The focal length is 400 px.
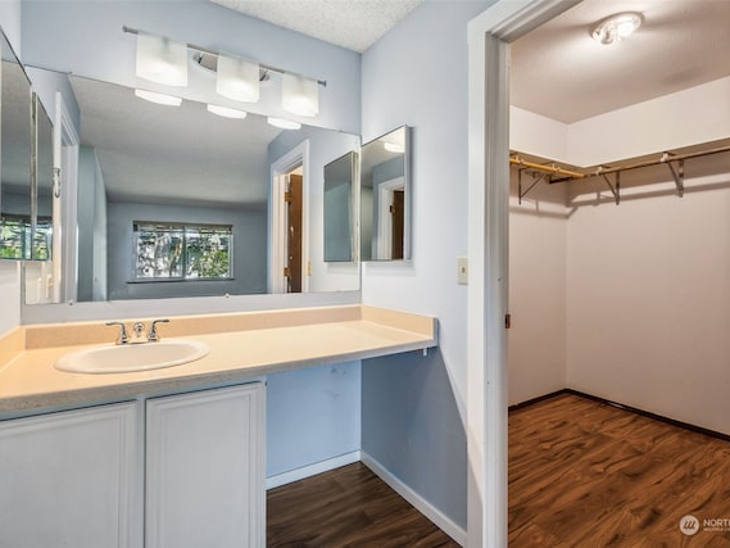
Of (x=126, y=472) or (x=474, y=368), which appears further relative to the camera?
(x=474, y=368)

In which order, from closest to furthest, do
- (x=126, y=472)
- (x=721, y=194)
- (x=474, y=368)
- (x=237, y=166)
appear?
1. (x=126, y=472)
2. (x=474, y=368)
3. (x=237, y=166)
4. (x=721, y=194)

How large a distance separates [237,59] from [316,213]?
31.9 inches

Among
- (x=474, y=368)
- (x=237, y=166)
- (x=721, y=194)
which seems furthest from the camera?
(x=721, y=194)

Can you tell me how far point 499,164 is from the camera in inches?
58.1

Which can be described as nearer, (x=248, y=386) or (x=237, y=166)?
(x=248, y=386)

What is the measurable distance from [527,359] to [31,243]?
10.3 ft

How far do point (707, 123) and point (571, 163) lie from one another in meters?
0.89

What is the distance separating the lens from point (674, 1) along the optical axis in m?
1.69

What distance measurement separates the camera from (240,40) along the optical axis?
1.88m

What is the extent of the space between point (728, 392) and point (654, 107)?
1.97 m

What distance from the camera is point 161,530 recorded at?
121 centimetres

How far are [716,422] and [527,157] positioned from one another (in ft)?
7.11

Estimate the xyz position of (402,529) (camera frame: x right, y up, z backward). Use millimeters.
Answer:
(161, -1107, -1717)

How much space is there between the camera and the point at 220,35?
183 centimetres

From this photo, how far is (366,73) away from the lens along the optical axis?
218 cm

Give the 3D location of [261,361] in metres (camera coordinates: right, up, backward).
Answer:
(-0.36, -0.30, -1.36)

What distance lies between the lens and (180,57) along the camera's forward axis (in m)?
1.71

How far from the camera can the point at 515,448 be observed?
2.48 metres

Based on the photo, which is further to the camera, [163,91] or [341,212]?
[341,212]

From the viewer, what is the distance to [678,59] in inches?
87.6

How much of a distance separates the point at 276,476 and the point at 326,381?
1.73 feet

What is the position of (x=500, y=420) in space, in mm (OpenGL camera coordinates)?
(513, -551, -1493)
